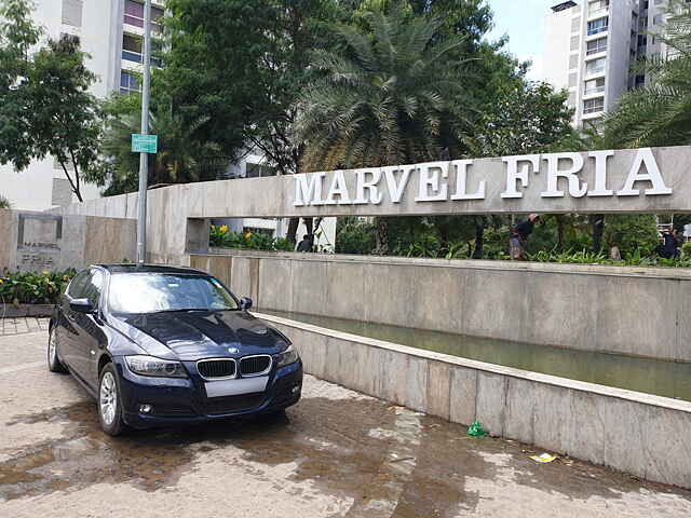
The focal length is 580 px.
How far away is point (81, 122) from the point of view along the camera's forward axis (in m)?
24.9

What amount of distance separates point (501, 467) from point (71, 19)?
41.0 m

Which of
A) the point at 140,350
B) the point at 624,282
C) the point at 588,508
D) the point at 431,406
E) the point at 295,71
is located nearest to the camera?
the point at 588,508

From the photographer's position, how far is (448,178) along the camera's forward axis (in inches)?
383

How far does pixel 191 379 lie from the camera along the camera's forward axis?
4.95 meters

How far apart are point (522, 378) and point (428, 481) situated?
161 cm

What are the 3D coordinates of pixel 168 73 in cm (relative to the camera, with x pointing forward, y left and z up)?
(2144, 649, 681)

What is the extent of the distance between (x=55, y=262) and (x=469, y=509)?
13149mm

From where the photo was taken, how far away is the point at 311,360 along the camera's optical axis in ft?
26.3

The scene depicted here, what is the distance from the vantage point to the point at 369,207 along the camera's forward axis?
10.8 meters

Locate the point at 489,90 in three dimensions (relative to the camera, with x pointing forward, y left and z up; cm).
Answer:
(2098, -519, 608)

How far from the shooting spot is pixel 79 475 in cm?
439

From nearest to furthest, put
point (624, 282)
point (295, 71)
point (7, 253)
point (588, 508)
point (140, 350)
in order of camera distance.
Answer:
1. point (588, 508)
2. point (140, 350)
3. point (624, 282)
4. point (7, 253)
5. point (295, 71)

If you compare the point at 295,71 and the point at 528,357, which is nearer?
the point at 528,357

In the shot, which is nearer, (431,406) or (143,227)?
(431,406)

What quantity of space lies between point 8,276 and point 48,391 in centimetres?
695

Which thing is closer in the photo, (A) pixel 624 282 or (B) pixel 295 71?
(A) pixel 624 282

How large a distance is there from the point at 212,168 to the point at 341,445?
64.5ft

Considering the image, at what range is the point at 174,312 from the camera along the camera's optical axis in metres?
6.01

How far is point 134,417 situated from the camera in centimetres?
493

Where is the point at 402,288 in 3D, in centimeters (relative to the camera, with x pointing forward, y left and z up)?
(999, -97, -51)

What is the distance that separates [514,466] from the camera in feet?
16.4

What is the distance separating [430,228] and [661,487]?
1460 centimetres
